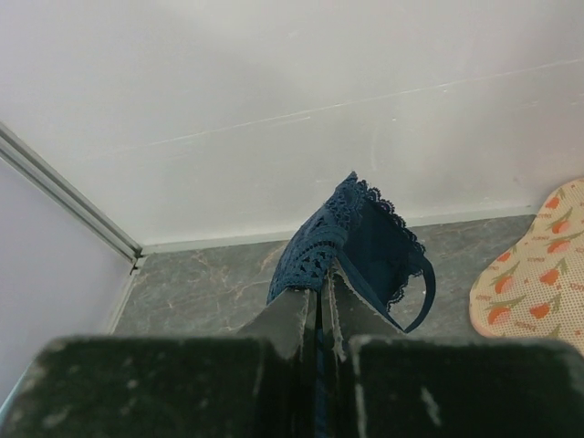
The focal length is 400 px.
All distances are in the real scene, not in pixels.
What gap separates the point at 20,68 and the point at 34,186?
8.90 inches

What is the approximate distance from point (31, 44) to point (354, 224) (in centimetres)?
58.1

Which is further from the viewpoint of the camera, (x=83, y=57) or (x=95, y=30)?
(x=83, y=57)

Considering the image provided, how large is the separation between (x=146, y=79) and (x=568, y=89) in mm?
542

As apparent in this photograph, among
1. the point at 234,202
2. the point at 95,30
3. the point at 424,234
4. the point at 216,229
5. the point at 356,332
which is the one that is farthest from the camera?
the point at 216,229

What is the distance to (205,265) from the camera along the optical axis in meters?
0.767

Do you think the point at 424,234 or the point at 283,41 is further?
the point at 424,234

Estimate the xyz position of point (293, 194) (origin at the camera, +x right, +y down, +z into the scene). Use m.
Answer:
(0.004, -0.041, 0.680)

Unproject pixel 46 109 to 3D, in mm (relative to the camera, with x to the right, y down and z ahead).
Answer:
(-367, -165, 622)

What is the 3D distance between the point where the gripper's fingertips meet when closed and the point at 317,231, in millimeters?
23

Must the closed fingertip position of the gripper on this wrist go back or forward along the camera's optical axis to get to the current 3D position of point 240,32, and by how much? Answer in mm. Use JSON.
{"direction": "forward", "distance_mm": 327}

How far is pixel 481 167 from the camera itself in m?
0.565

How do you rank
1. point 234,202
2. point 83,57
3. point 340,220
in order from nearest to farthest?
point 340,220 < point 83,57 < point 234,202

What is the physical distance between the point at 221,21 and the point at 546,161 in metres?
0.476

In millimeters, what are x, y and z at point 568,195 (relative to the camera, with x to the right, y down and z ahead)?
(394, -33, 528)

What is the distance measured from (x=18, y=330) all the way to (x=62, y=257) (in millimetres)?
140

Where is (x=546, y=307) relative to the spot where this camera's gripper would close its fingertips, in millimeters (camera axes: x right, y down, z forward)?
(284, 86, 282)

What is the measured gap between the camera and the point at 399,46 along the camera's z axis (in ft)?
1.483

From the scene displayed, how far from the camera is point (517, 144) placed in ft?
1.717

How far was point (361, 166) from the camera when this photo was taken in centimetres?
60.5

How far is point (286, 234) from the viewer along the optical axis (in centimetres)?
74.3

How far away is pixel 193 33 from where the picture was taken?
1.604 feet

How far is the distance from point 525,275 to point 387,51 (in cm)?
32.4

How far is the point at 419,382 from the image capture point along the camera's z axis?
3.1cm

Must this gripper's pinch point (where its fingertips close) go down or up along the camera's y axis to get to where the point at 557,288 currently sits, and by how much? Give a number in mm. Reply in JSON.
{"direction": "down", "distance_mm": 65}

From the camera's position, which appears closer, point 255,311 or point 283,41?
point 283,41

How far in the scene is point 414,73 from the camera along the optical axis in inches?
18.67
